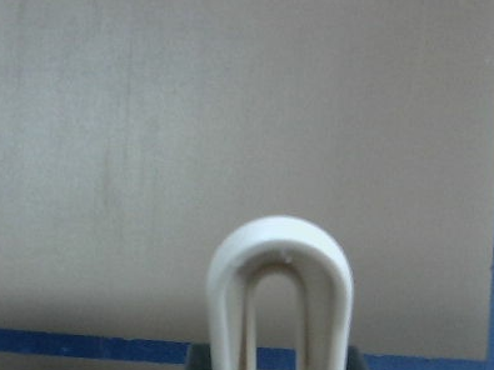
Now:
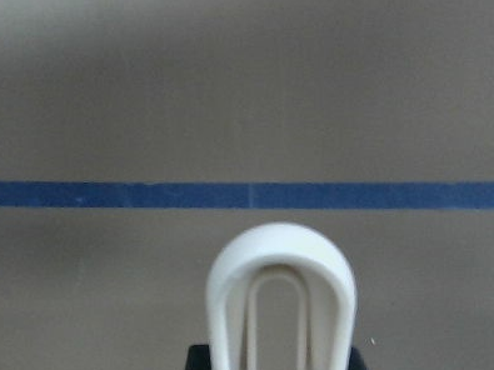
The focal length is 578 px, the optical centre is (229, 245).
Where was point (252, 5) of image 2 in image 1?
[223, 206]
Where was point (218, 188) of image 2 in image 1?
[185, 346]
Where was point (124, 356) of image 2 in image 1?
out of view
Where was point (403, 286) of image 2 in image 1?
out of view
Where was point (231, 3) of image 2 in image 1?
[208, 203]
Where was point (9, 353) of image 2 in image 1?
out of view
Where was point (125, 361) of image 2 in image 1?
out of view
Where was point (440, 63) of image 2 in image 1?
[366, 258]
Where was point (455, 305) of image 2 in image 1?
out of view
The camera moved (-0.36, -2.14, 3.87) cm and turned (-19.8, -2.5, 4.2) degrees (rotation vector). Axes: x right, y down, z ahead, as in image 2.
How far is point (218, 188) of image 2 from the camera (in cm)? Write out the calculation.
In image 1: (185, 346)
Lens distortion: small
Without the rotation = (185, 346) rotated by (19.8, 2.5, -4.2) degrees = (211, 146)
Parallax in y = 146 - 188 = -42 px
Pixels from centre = 146 - 245 = -99 px
Depth = (focal length * move down - pixels from centre * move ahead) / parallax = (578 * (-2.14) - (-99) * 3.87) / (-42) = (-1236.92 - (-383.13)) / (-42) = -853.79 / (-42) = 20.3 cm
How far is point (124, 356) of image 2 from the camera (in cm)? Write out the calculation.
In image 1: out of view, so can't triangulate
Estimated depth: about 23.9 cm
